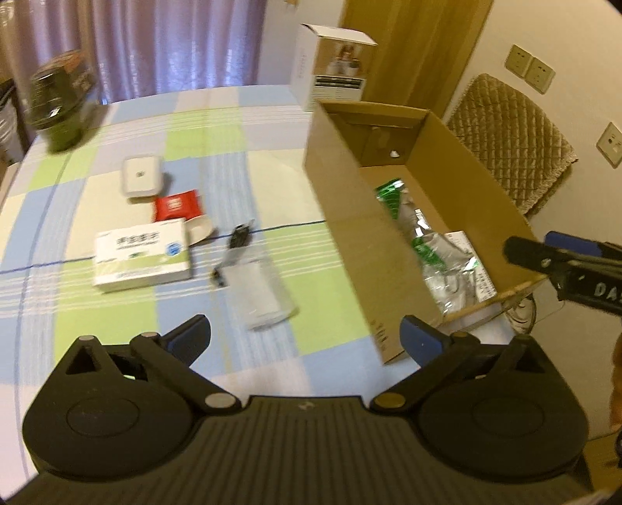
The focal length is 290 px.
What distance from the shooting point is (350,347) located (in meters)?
0.308

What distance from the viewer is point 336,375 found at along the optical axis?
0.937ft

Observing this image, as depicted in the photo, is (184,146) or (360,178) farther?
(184,146)

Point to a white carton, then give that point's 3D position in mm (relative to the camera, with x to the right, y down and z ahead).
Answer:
[331,65], at (50, -371, 506)

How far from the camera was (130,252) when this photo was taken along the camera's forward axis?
11.65 inches

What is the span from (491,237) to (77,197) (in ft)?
2.101

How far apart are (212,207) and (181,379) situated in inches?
13.87

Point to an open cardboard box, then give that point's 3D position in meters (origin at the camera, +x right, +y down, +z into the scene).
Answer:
(350, 217), at (0.050, -0.035, 0.327)

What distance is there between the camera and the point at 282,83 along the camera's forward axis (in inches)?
40.34

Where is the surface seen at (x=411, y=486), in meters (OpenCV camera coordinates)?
(0.018, 0.041, 0.035)

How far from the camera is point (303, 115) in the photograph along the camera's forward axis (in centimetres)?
57.9

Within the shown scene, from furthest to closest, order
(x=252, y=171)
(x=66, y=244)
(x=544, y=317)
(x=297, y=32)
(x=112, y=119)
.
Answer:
(x=297, y=32)
(x=544, y=317)
(x=112, y=119)
(x=252, y=171)
(x=66, y=244)

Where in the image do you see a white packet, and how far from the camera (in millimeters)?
(142, 255), 298 millimeters

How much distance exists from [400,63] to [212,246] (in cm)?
74.9

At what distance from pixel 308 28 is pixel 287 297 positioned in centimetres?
53.7

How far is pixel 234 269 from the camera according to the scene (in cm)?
33.2

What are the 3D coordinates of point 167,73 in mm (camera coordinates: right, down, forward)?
(-717, -907, 1181)

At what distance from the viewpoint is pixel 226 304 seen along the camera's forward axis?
31.4 cm

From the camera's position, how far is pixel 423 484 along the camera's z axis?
35 mm

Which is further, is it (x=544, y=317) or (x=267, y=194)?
(x=544, y=317)

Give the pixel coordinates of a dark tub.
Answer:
(58, 101)
